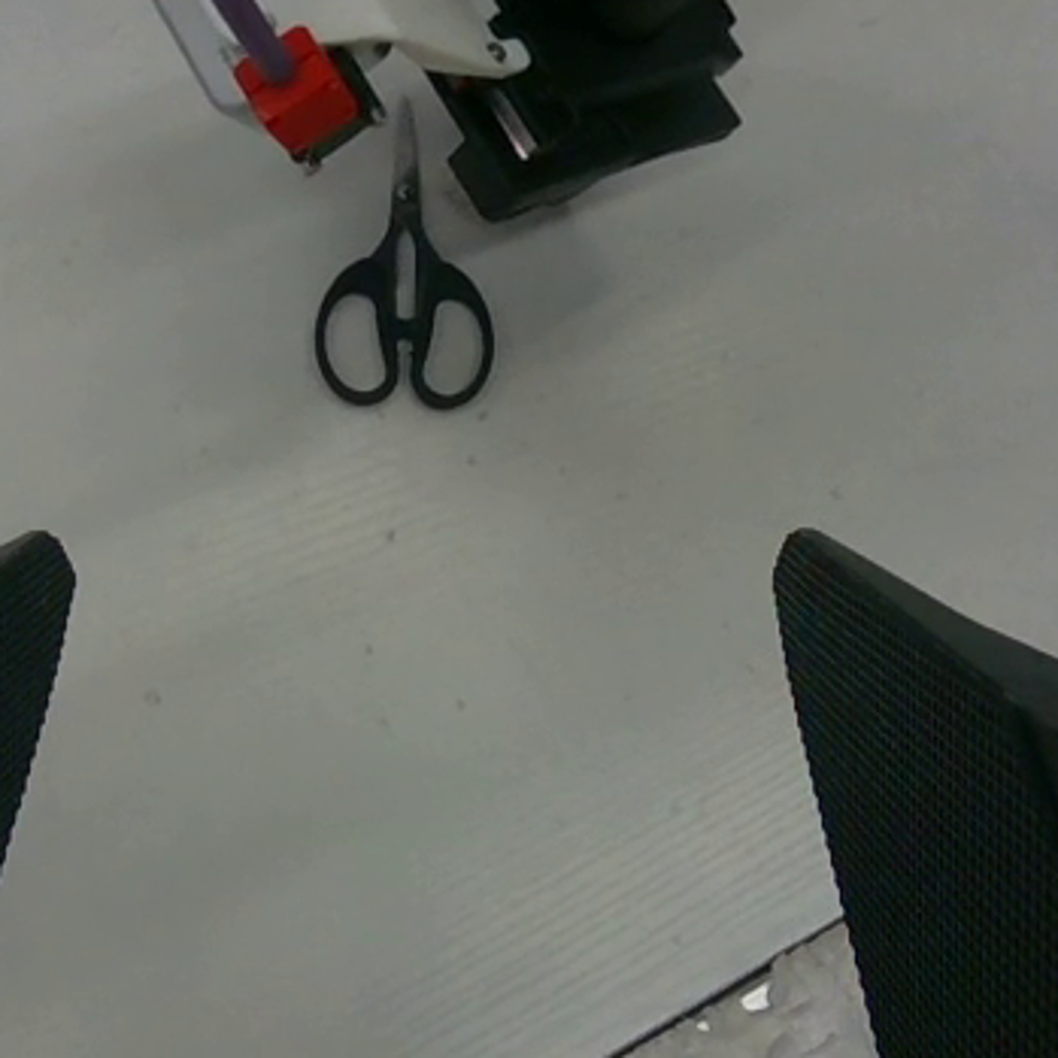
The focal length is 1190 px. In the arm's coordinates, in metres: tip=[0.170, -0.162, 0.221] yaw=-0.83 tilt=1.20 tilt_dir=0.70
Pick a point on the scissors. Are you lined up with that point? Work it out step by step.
Scissors: pixel (371, 280)
Spot straight below the gripper: (351, 753)
Offset right in the image ≈ 0.000 m
Offset up in the image ≈ 0.151 m
Image right, in the arm's axes = (cos(yaw), sin(yaw)) = (cos(-0.83), sin(-0.83)) = (0.675, -0.738)
Image up, in the arm's axes = (-sin(yaw), cos(yaw)) = (0.738, 0.675)
Move = offset right * image right + offset up * image up = 0.000 * (0.675, -0.738) + 0.151 * (0.738, 0.675) = (0.111, 0.102) m
Target = tip + move = (0.170, -0.162) + (0.111, 0.102) = (0.281, -0.060) m
Distance to move = sqrt(0.111^2 + 0.102^2) = 0.151 m
Lined up (within 0.02 m)? 0.151 >= 0.02, so no
